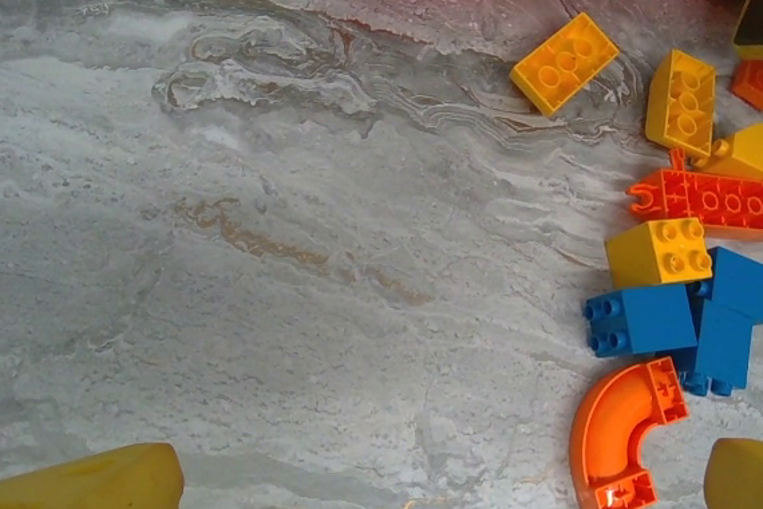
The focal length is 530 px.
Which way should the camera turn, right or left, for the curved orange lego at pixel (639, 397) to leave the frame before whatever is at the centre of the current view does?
Left.
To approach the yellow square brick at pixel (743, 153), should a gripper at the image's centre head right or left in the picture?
Right.
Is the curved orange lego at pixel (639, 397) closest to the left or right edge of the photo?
Right.
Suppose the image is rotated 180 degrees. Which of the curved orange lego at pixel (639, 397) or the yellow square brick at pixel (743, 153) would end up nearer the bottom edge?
The yellow square brick.
